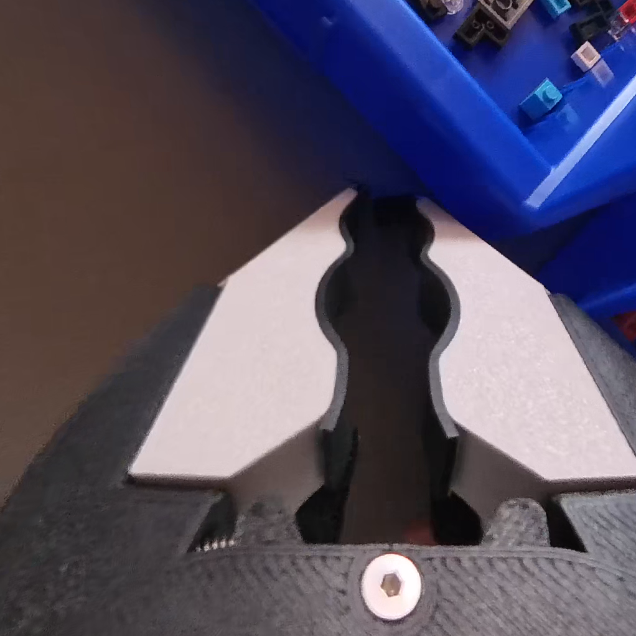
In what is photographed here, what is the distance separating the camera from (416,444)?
151mm

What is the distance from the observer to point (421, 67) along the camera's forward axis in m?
0.10

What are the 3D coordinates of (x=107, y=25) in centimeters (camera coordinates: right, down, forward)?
(-5.7, -8.2, 13.9)

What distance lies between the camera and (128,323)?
13.8cm

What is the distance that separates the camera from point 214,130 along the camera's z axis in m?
0.14

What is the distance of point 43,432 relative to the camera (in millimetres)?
135

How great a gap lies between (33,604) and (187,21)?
0.465 ft

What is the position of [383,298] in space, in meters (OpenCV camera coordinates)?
(0.021, -0.007, 0.151)

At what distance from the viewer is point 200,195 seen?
0.14 m

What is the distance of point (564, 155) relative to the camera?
103 millimetres

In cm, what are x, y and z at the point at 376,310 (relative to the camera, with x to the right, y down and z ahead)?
(1.9, -0.3, 15.0)

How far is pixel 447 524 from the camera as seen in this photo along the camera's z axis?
0.494 feet

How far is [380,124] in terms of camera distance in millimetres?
122
